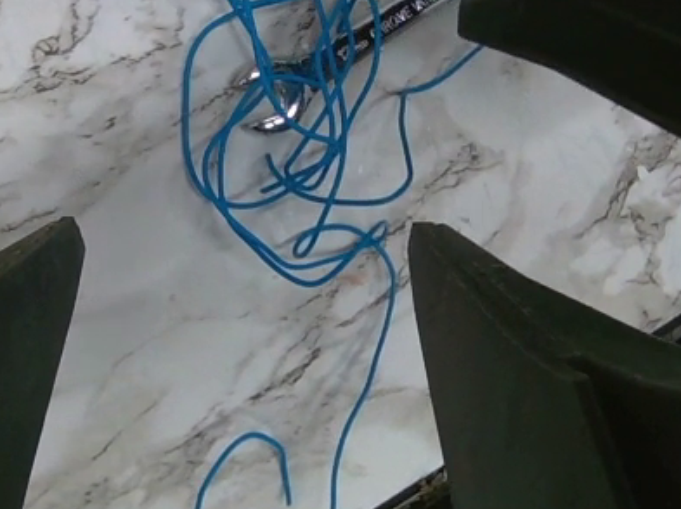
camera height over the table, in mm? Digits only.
217
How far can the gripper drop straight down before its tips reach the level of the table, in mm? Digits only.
78
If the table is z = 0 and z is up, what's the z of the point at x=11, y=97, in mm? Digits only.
0
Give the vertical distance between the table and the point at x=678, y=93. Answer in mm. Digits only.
102
